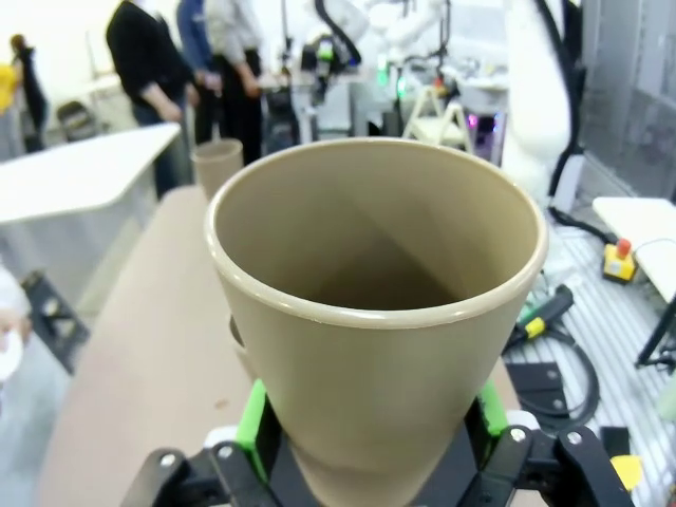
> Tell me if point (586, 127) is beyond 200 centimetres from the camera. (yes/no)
Yes
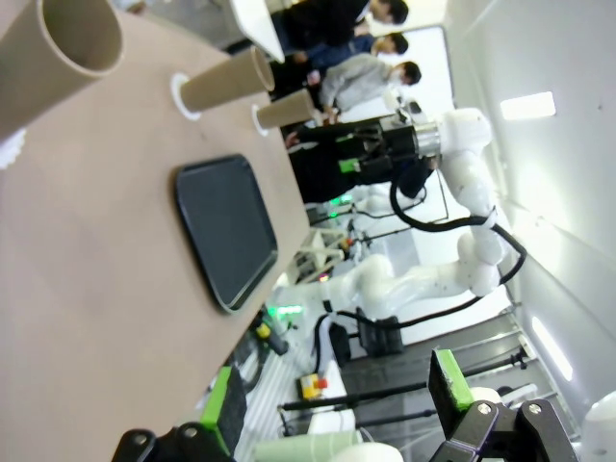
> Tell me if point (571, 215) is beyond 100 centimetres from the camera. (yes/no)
Yes
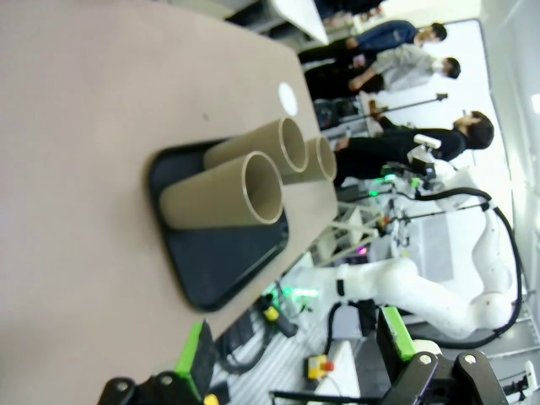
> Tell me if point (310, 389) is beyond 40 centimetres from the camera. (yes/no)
Yes
